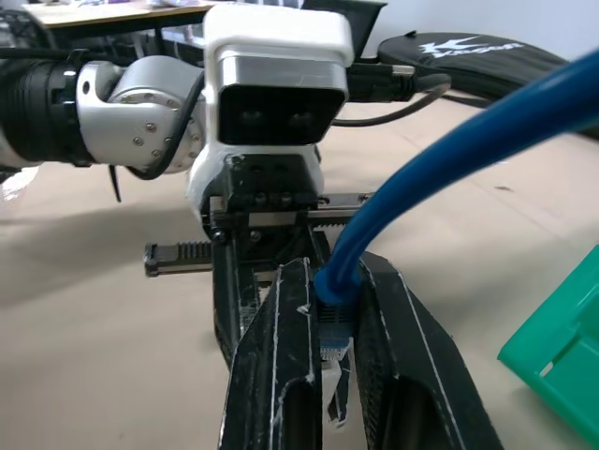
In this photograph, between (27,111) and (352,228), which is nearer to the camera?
(352,228)

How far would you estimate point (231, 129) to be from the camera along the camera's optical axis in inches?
5.22

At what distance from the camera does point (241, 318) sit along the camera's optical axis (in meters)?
0.122

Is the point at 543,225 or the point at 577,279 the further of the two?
the point at 543,225

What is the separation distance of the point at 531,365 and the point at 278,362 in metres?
0.118

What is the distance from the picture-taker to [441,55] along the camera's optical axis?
53.4cm

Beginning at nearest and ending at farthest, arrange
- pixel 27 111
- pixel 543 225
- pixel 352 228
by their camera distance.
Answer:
pixel 352 228, pixel 27 111, pixel 543 225

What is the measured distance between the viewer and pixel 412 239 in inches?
9.91

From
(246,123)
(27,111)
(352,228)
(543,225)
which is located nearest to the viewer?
(352,228)

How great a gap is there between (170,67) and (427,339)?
0.652ft

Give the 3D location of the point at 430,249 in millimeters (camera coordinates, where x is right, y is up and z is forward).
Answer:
(89, -16, 243)

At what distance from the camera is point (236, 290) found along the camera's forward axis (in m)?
0.130

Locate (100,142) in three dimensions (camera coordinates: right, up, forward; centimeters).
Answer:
(-10.6, 4.5, 20.0)

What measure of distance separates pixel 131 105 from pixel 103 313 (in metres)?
0.114

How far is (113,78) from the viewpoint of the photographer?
20.2 centimetres

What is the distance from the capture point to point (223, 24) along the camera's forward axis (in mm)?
111

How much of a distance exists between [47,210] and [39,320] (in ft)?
0.397

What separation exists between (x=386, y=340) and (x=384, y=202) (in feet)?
0.081

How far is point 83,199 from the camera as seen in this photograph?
0.980 feet

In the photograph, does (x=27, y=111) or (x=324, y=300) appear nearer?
(x=324, y=300)

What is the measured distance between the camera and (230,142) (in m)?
0.141

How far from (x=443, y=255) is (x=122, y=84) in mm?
215

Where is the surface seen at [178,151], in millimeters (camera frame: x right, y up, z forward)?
(-66, 42, 211)
